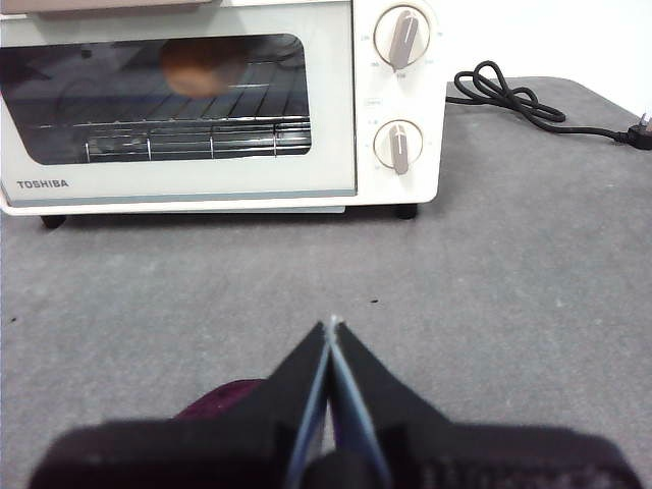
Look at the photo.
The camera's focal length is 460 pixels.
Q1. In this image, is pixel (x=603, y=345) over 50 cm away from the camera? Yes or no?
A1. No.

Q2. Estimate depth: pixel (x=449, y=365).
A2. Approx. 27.1 cm.

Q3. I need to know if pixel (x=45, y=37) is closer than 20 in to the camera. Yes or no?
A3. Yes.

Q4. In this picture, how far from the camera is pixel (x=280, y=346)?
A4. Approx. 28.7 cm.

